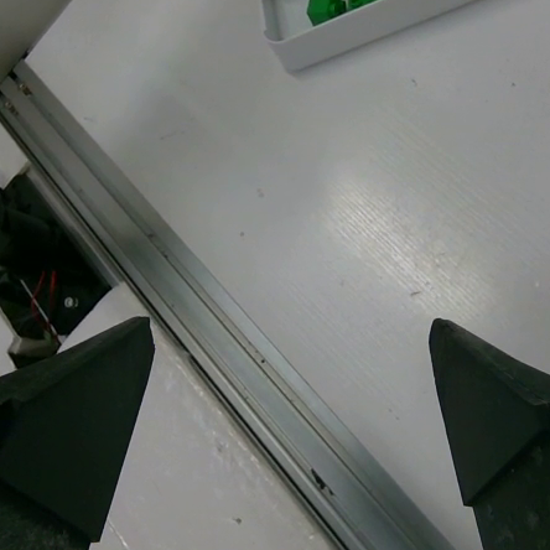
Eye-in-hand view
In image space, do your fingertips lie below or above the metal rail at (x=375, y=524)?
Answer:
In the photo, the fingertips are above the metal rail at (x=375, y=524).
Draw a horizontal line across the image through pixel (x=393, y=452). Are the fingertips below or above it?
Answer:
The fingertips appear above pixel (x=393, y=452) in the image.
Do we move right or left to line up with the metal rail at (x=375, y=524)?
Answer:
Looks like right.
